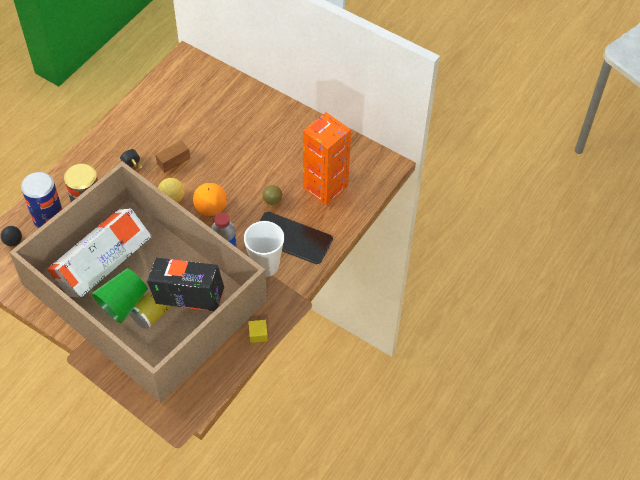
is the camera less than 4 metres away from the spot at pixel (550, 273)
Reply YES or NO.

YES

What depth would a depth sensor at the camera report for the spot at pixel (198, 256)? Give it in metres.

2.3

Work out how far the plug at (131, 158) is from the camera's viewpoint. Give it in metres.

2.4

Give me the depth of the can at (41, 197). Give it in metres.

2.2

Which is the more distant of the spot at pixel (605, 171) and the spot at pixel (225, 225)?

spot at pixel (605, 171)

